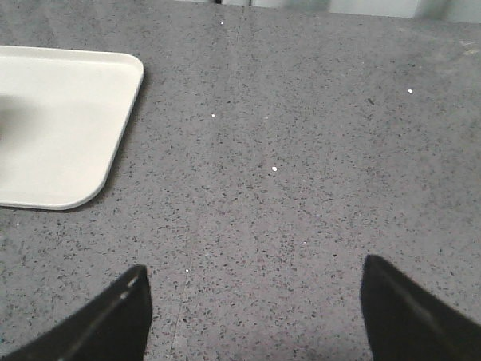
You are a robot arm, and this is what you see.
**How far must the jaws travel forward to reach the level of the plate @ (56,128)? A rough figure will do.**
303 millimeters forward.

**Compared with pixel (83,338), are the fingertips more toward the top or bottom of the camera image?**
The fingertips are closer to the top edge than pixel (83,338).

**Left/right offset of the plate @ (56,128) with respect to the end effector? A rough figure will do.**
From here, 208 millimeters to the left.

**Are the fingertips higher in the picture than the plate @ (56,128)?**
No.

